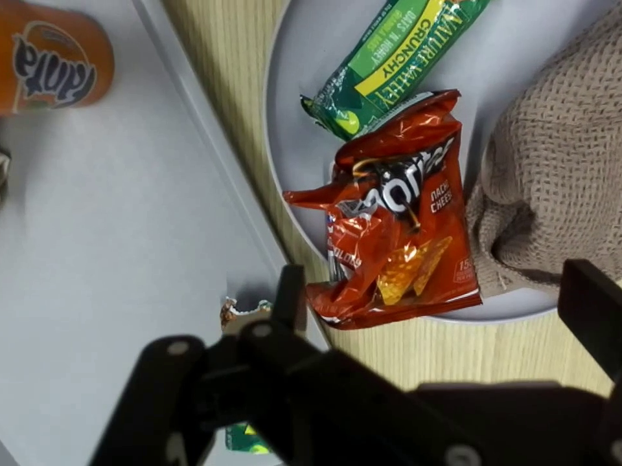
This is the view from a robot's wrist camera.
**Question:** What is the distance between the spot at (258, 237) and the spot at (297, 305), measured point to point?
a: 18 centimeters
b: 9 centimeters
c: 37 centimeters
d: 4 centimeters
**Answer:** a

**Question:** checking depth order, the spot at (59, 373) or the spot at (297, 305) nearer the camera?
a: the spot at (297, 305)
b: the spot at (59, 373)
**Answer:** a

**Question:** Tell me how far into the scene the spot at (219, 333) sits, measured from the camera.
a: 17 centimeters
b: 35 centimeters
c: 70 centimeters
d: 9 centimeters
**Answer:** b

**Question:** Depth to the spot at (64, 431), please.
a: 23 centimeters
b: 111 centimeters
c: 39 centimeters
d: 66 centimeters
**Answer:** c

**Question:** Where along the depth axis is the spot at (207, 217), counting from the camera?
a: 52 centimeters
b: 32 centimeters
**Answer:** b

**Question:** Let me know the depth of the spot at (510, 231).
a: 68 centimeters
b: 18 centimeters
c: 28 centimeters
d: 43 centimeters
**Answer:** c

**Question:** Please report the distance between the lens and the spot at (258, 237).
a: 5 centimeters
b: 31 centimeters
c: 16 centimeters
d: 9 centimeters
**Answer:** b

